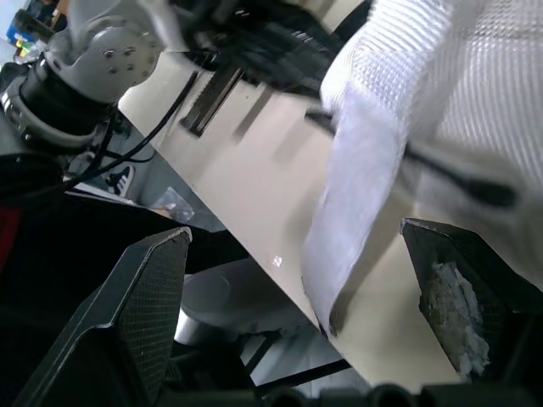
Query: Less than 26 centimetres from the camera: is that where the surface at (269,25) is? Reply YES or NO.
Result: YES
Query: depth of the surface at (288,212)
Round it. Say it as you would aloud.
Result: twenty centimetres
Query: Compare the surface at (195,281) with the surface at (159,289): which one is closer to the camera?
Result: the surface at (159,289)
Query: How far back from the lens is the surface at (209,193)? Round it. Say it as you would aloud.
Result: twenty-five centimetres
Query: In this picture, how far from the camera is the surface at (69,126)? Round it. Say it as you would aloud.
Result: twenty-five centimetres
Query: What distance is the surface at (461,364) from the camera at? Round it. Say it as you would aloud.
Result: seven centimetres
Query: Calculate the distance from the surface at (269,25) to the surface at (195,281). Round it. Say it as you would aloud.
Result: twenty-nine centimetres
